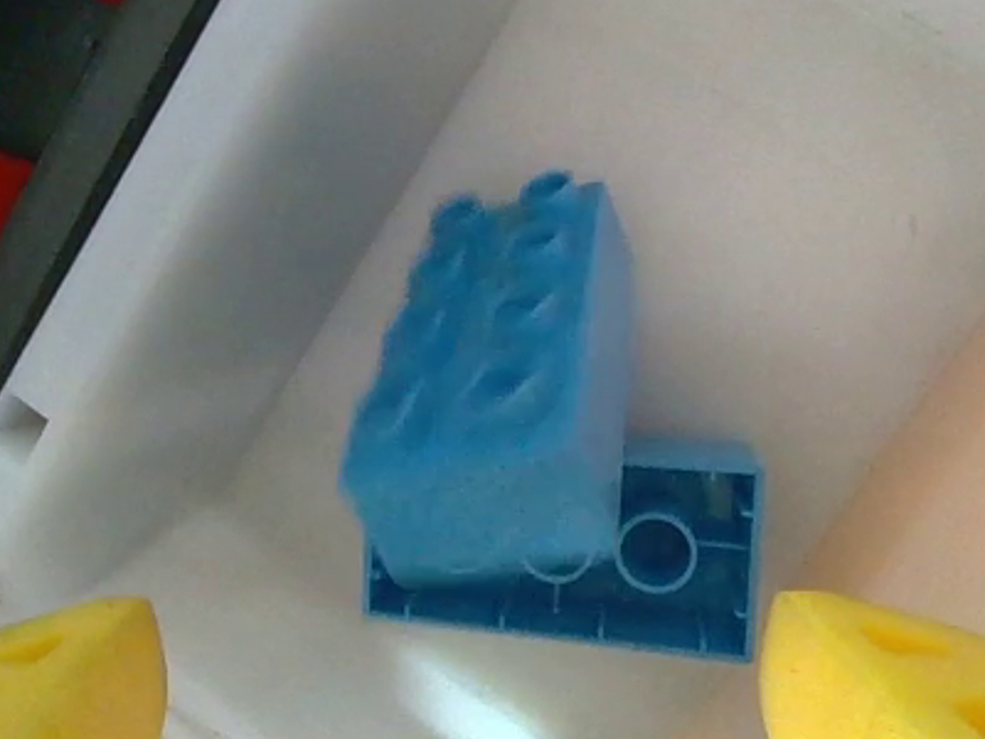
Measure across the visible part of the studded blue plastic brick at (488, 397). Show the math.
Actual size ≈ 5.8 cm
Edge pixels: (471, 578), (507, 206)
Apparent size = √((507 - 471)² + (578 - 206)²) = 374 px
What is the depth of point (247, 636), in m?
0.166
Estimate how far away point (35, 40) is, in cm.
20.0
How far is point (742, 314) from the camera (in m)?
0.172
